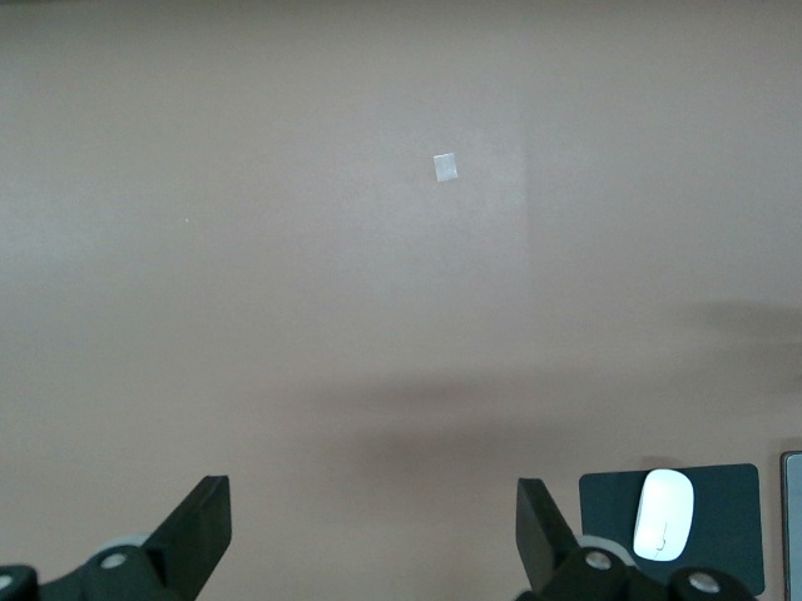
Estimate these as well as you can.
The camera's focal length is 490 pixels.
the white mouse at (664, 520) end-to-end length (centimetres) = 11
the white mouse at (664, 520) camera distance (centimetres) = 55
the white mouse at (664, 520) est. width (centimetres) = 6
